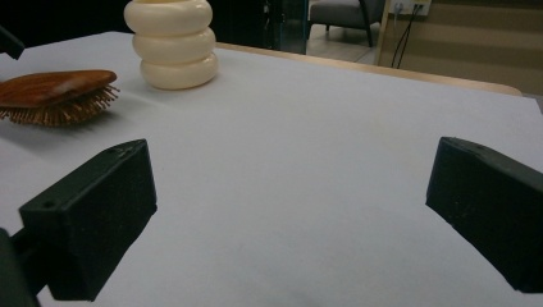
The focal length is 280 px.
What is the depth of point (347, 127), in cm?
27.4
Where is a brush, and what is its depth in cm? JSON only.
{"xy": [58, 95], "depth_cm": 24.2}
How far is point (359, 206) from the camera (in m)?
0.18
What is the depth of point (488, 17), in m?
1.17
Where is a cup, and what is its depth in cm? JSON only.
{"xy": [170, 41], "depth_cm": 32.2}
